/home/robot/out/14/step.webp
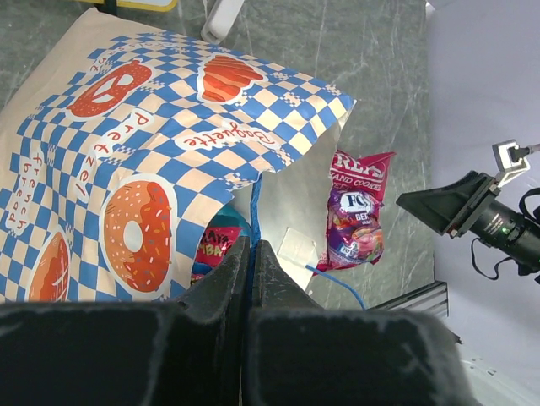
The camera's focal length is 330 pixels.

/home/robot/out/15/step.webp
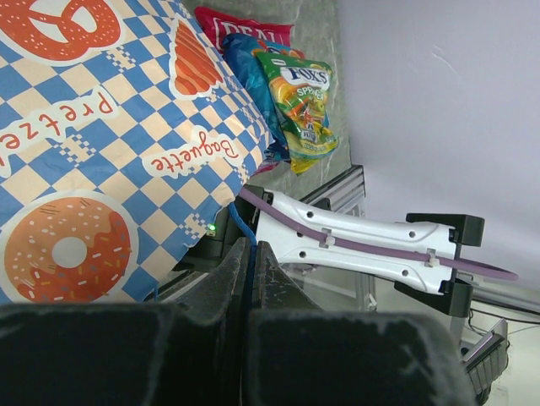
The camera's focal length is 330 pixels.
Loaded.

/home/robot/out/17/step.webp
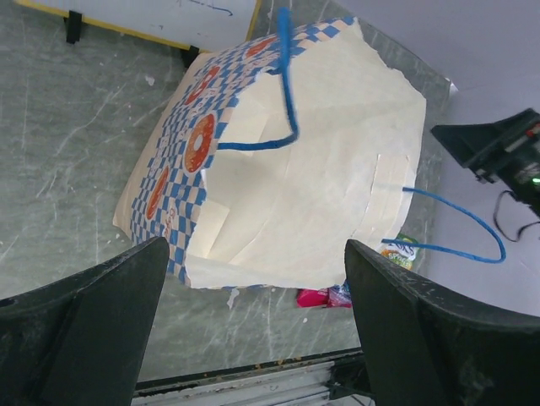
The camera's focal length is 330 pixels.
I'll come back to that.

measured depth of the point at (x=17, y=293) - 39 cm.
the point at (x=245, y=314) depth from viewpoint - 57 cm.
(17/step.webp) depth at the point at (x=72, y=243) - 42 cm.
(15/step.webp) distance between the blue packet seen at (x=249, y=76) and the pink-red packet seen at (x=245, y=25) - 11 cm.
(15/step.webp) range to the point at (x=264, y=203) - 27 cm.
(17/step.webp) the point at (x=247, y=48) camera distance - 32 cm.
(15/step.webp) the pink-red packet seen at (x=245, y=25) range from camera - 48 cm.
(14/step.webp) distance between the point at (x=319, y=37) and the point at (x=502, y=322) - 76 cm.
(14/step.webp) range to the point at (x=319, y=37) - 60 cm.
